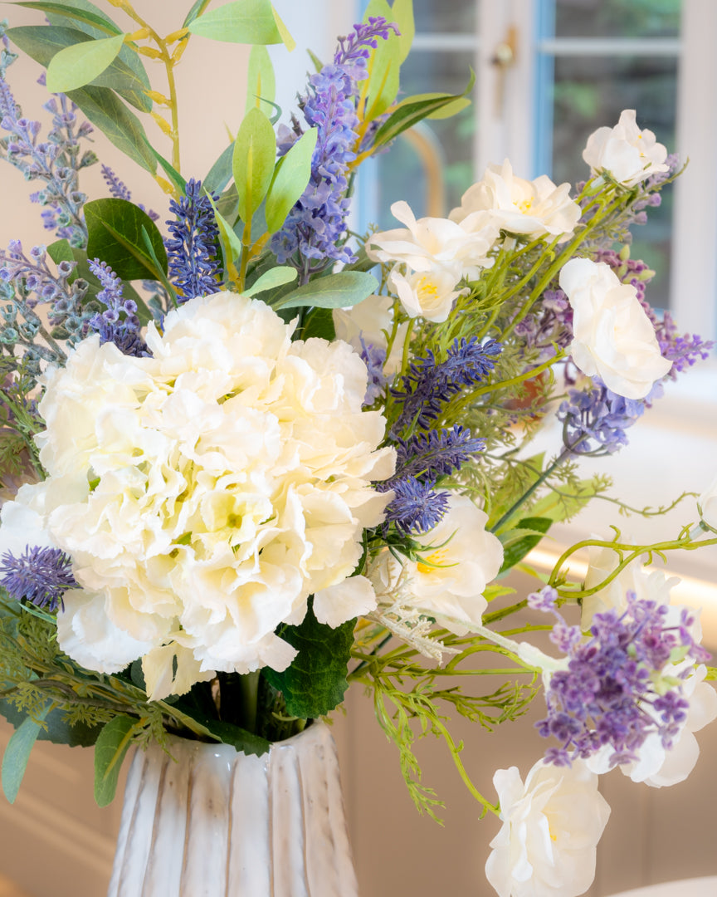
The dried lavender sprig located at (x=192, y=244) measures 22 mm across.
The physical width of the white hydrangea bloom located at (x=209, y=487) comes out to 162 mm.
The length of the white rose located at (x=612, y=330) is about 70 mm.
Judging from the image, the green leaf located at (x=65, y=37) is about 76 mm long.
